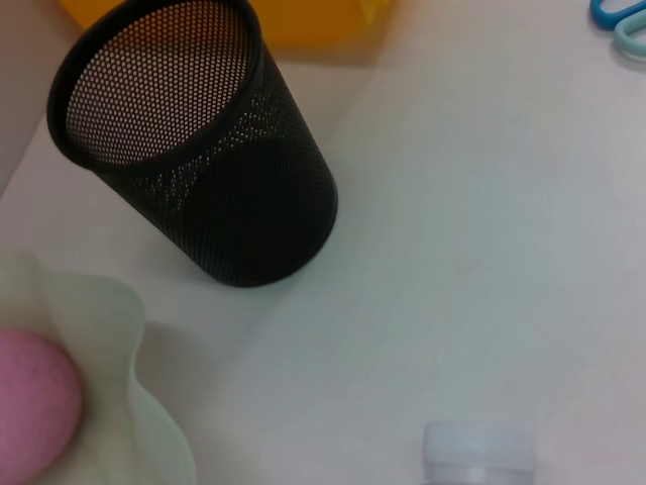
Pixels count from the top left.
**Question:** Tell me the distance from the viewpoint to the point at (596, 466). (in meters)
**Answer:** 0.209 meters

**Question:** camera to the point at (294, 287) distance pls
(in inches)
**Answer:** 10.8 inches

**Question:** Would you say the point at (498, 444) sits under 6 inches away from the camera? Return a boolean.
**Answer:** false

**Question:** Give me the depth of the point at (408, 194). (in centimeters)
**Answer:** 27.8 centimeters

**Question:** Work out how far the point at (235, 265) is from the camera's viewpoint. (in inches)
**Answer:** 10.3 inches

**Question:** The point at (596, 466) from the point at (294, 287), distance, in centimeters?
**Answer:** 13.5 centimeters

